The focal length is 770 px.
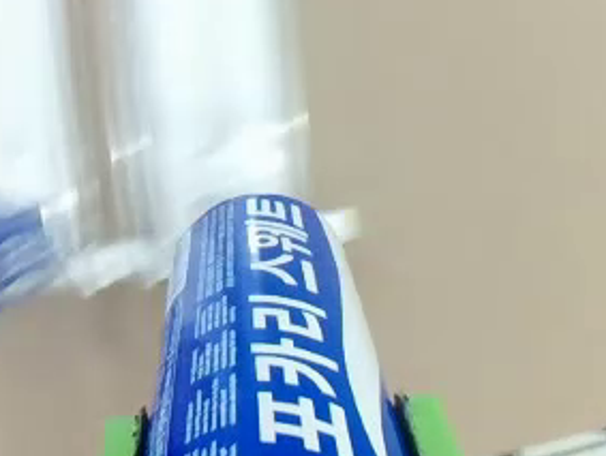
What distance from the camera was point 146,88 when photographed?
0.413 metres

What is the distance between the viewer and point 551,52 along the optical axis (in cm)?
43.6

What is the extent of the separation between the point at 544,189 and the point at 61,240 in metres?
0.281

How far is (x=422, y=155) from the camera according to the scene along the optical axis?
0.435 m

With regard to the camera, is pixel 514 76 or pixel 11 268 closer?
pixel 11 268

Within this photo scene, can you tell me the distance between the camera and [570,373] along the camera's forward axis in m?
0.456

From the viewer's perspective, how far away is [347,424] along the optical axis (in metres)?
0.120

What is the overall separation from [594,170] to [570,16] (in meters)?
0.093

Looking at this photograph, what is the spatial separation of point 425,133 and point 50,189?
0.698 ft

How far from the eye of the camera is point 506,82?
435 millimetres

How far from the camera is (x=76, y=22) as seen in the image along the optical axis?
0.409m

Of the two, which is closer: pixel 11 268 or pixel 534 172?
pixel 11 268

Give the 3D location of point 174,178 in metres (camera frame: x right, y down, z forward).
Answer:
(-0.070, -0.027, 0.416)

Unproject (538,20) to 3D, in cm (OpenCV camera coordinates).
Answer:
(14.0, -12.2, 43.3)

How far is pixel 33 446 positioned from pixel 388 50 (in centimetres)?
31.2

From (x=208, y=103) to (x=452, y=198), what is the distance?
0.486 ft

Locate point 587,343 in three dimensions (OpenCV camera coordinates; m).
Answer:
(0.177, 0.071, 0.455)

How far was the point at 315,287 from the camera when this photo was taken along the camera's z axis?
15.7 centimetres

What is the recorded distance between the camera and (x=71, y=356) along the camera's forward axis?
42.9 centimetres

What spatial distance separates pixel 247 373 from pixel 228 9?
31.9 centimetres
